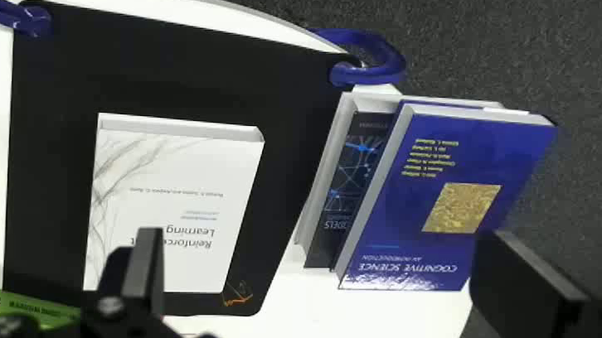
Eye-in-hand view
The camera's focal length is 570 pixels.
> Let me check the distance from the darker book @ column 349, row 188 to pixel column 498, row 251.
Measured in 3D, the distance from the darker book @ column 349, row 188 to pixel column 498, row 251 is 0.544 m.
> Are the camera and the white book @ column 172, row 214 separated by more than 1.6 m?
No.
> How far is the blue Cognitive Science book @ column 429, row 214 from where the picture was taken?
The estimated depth of the blue Cognitive Science book @ column 429, row 214 from the camera is 0.724 m.
